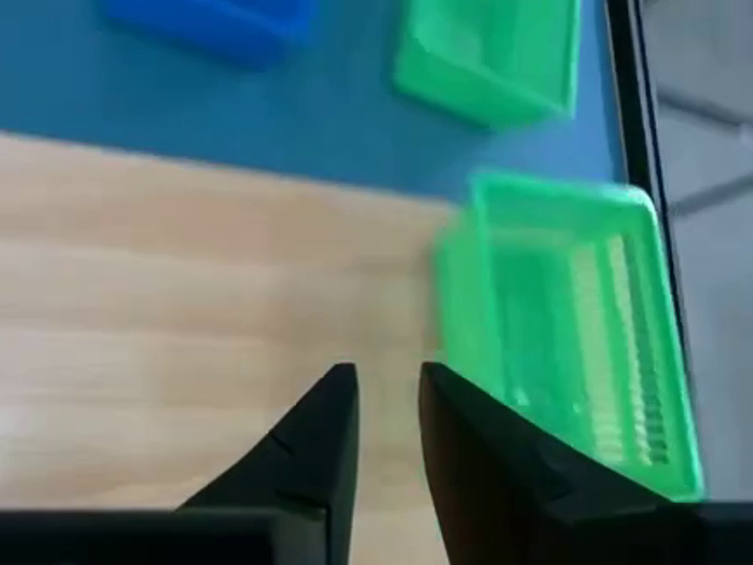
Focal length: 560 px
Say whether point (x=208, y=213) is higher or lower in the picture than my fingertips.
higher
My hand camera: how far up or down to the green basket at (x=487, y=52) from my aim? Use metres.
up: 0.084 m
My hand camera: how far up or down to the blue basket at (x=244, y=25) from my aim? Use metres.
up: 0.090 m
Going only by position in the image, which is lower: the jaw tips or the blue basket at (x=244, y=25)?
the jaw tips
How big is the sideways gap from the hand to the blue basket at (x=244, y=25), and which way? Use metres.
left: 0.065 m
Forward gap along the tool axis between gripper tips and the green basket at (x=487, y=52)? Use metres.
0.352 m
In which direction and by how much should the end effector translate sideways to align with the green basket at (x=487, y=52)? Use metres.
right: 0.090 m
